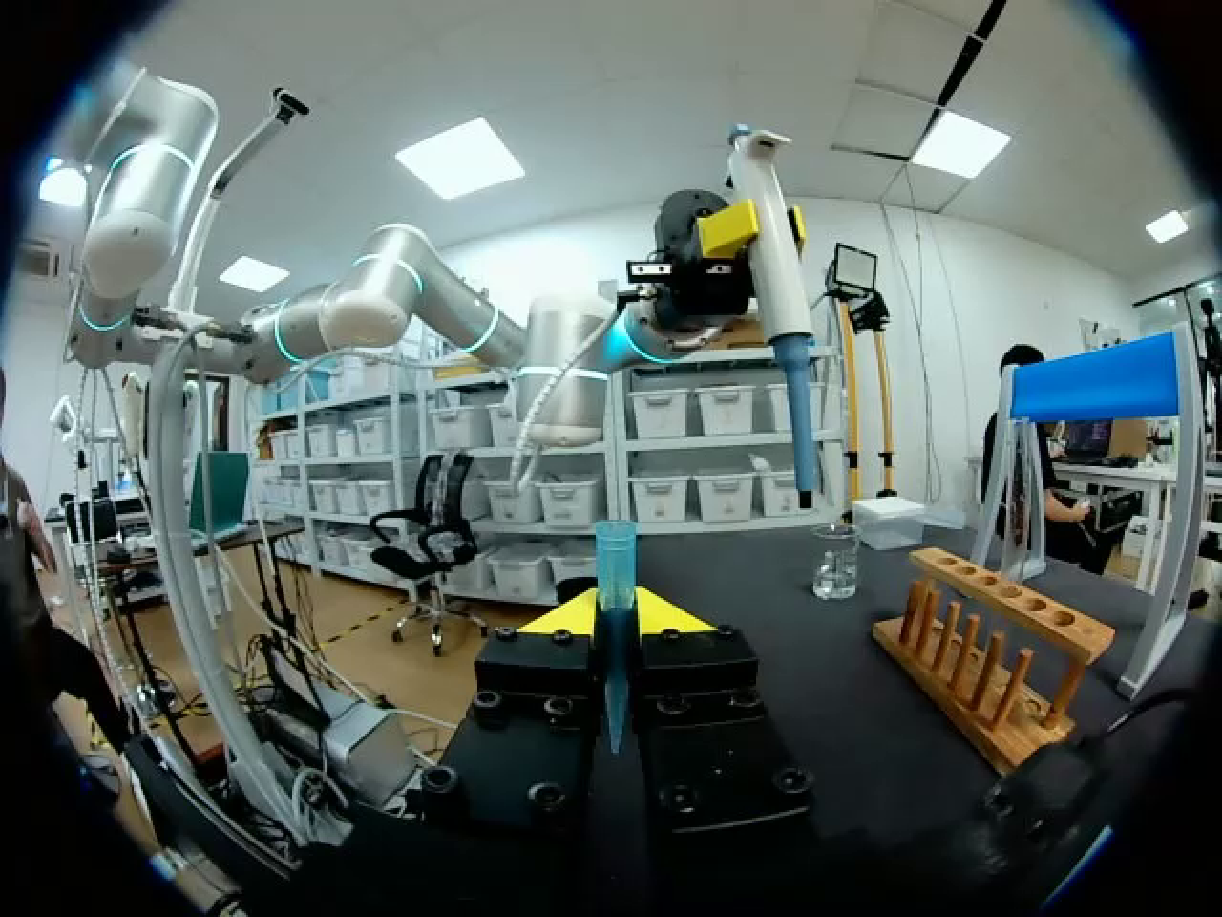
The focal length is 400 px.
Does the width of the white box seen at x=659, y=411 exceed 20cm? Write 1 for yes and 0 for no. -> 1
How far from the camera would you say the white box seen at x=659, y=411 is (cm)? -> 195.9cm from the camera.
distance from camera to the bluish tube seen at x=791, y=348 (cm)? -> Somewhere near 18.3cm.
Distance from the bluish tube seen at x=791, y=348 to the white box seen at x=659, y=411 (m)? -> It's about 1.783m.
